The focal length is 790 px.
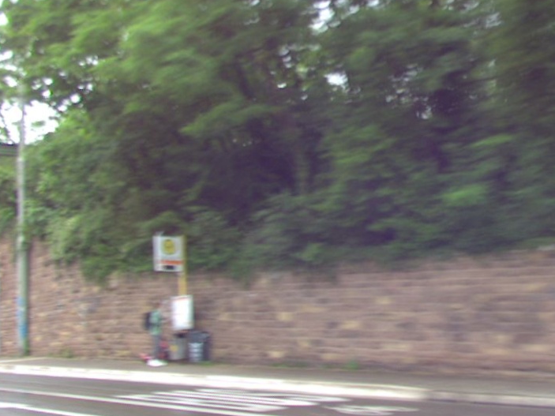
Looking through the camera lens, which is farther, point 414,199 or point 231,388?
point 414,199

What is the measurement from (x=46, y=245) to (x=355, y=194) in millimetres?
14931

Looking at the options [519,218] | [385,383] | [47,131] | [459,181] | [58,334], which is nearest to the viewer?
[385,383]

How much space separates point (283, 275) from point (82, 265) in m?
9.48

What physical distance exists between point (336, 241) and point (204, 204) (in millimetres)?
5429

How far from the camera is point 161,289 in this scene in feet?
76.8

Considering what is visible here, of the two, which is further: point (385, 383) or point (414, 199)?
point (414, 199)

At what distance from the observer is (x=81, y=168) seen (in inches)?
1003

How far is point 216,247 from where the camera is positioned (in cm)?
2157

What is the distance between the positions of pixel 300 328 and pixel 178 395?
6214mm

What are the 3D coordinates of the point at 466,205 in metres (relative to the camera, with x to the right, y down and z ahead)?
(3.89, -0.07, 15.92)

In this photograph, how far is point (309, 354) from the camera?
61.0 feet

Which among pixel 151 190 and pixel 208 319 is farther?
pixel 151 190

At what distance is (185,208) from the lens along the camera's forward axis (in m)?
23.5

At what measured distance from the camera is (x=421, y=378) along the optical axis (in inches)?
552

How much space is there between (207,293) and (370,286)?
234 inches

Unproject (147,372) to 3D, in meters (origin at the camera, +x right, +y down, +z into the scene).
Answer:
(-3.00, 3.80, 19.00)

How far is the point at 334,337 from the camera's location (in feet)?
59.2

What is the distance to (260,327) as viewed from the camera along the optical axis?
19949 millimetres

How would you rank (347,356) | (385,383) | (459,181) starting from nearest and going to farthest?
1. (385,383)
2. (459,181)
3. (347,356)

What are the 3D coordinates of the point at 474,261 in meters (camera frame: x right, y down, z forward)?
(3.96, 1.03, 15.48)

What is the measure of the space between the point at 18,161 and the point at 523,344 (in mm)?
27159

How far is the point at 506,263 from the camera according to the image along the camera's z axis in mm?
14973
